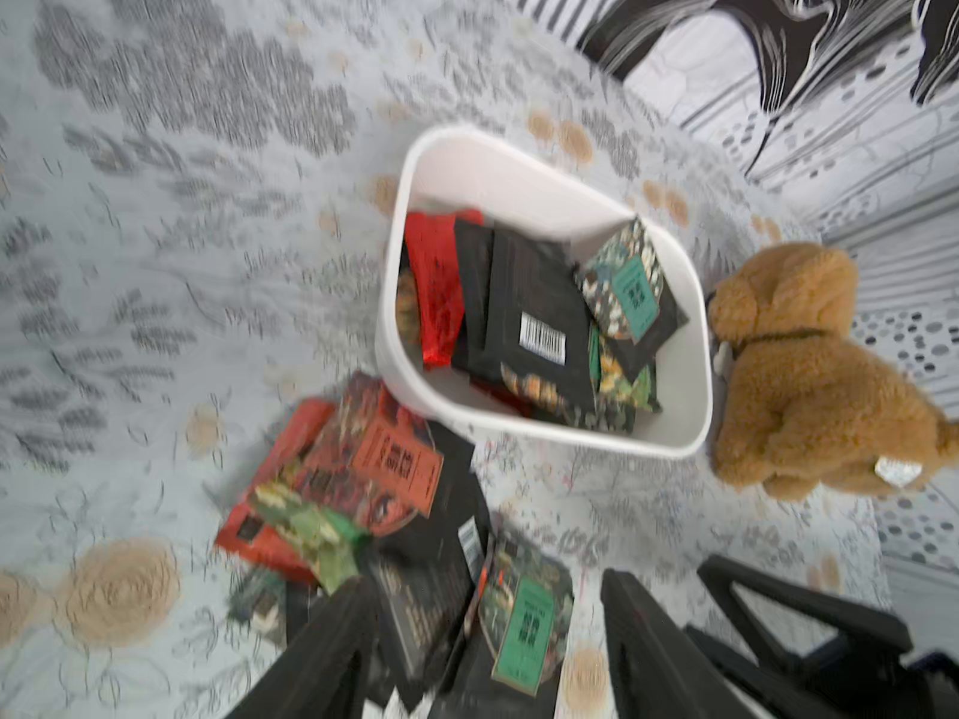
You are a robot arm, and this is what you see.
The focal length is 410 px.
Query: is the storage box at (x=464, y=168) left of the jaws
A. Yes
B. No
Result: A.
Query: Could you estimate how far the storage box at (x=464, y=168) is from the camera?
A. 55.6 centimetres
B. 25.4 centimetres
C. 17.2 centimetres
D. 37.6 centimetres
Result: B.
Query: Which vertical way does the arm shift, in its camera's picture, to aim straight at the storage box at (x=464, y=168)?
A. down
B. up
Result: B.
